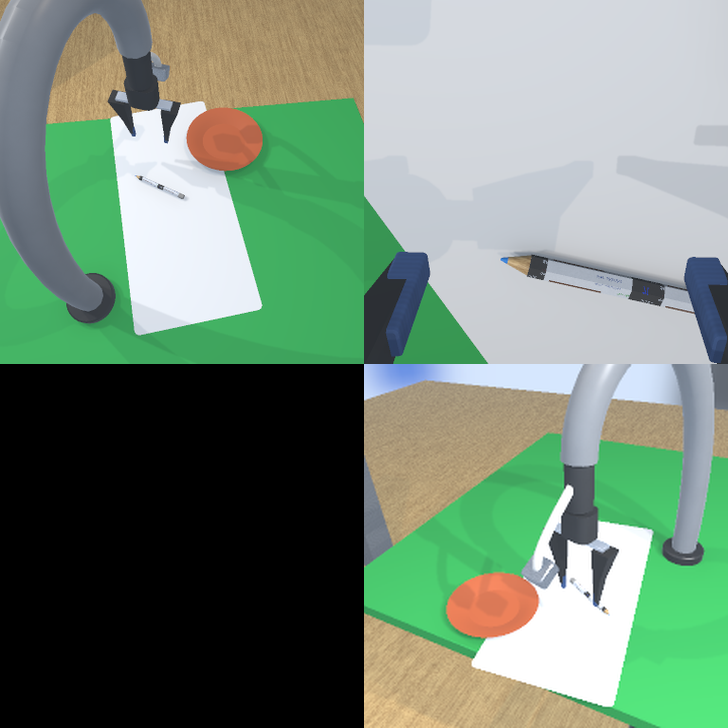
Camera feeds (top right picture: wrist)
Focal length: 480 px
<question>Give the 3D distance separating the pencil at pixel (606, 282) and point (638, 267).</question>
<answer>1.8 cm.</answer>
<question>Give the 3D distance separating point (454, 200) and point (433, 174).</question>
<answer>1.5 cm.</answer>
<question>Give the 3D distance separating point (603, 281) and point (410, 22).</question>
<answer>13.2 cm.</answer>
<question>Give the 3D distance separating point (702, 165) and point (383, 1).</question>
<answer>13.3 cm.</answer>
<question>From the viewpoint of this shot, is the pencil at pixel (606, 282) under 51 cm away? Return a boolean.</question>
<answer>True</answer>
